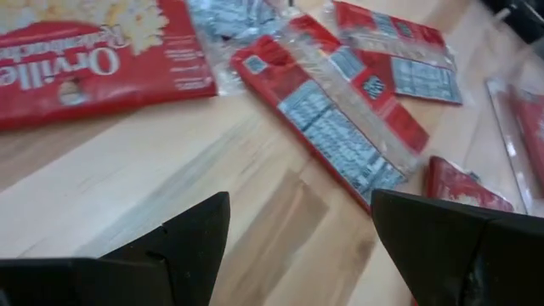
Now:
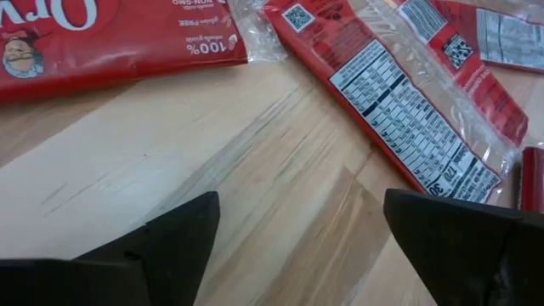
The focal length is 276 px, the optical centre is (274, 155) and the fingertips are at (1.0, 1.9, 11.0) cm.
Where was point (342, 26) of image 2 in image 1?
[286, 70]
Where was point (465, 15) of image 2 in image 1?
[382, 61]
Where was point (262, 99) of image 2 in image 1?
[228, 119]
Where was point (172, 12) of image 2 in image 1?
[166, 62]
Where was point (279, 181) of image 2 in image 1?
[240, 177]
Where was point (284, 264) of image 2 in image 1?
[242, 235]
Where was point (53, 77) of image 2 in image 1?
[87, 105]
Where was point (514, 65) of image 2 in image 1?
[423, 96]
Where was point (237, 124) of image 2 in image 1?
[210, 137]
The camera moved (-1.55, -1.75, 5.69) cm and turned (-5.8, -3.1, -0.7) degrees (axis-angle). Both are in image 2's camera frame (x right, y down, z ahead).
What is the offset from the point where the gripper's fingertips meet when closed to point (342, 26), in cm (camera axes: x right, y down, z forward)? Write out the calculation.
In image 1: (286, 70)
Lens distortion: small
With the camera's turn undone = (286, 70) rotated by (5.8, 3.1, 0.7) degrees = (303, 38)
Shift in x = 303 - 342 = -39 px
Pixels from centre = 303 - 274 = 29 px
Depth = (focal length · move right - pixels from centre · move ahead) / shift = (276 · (-1.55) - 29 · 5.69) / (-39) = (-427.8 - 165.01) / (-39) = -592.81 / (-39) = 15.2 cm
Right of the camera = (x - centre x) · depth / focal length = (342 - 274) · 15.2 / 276 = 3.7 cm
Down from the camera = (y - centre y) · depth / focal length = (26 - 155) · 15.2 / 276 = -7.1 cm
From the fingertips = (right, down, depth) - fingertips = (3.7, -7.1, 15.2) - (1.0, 1.9, 11.0) = (2.7, -9.0, 4.2) cm
Is that point where the fingertips would close? no
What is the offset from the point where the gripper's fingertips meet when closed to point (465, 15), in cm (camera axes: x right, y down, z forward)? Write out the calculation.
In image 1: (382, 61)
Lens distortion: small
With the camera's turn undone = (382, 61) rotated by (5.8, 3.1, 0.7) degrees = (406, 27)
Shift in x = 406 - 465 = -59 px
Pixels from centre = 406 - 274 = 132 px
Depth = (focal length · move right - pixels from centre · move ahead) / shift = (276 · (-1.55) - 132 · 5.69) / (-59) = (-427.8 - 751.08) / (-59) = -1178.88 / (-59) = 20.0 cm
Right of the camera ≈ 14.0 cm
Down from the camera ≈ -10.3 cm
From the fingertips = (right, down, depth) - fingertips = (14.0, -10.3, 20.0) - (1.0, 1.9, 11.0) = (13.0, -12.2, 9.0) cm
Is that point where the fingertips would close? no
